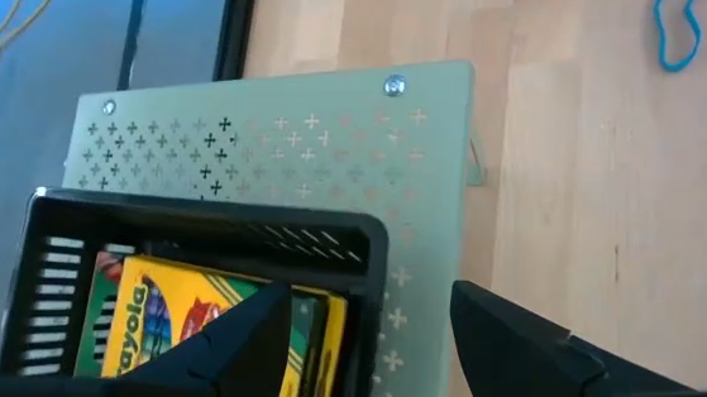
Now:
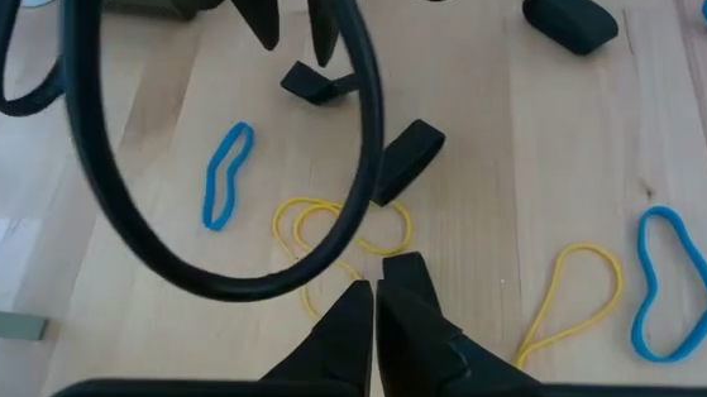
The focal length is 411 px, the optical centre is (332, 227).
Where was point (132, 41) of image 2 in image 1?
out of view
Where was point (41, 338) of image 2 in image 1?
[481, 183]
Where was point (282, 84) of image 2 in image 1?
out of view
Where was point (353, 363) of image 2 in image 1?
on the gripper
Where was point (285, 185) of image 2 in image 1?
out of view
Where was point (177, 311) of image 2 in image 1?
[644, 152]
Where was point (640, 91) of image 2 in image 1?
out of view
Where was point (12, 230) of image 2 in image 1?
hidden
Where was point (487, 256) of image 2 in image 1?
out of view
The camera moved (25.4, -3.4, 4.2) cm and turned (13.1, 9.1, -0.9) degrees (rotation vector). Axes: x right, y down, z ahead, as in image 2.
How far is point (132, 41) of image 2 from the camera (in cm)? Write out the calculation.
Same point in image 1: out of view, so can't triangulate
Estimated depth ≈ 35.8 cm
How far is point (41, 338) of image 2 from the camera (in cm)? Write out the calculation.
Same point in image 1: (481, 183)
Lens distortion: small
With the camera's turn undone = (481, 183) rotated by (-13.1, -9.1, 0.9) degrees = (411, 279)
Shift in x = 411 − 41 = 370 px
Pixels from centre = 411 − 332 = 79 px
Depth = (focal length × move right − pixels from centre × move ahead) ÷ shift = (411 × 25.4 − 79 × 4.2) ÷ 370 = (10439.4 − 331.8) ÷ 370 = 10107.6 ÷ 370 = 27.3 cm
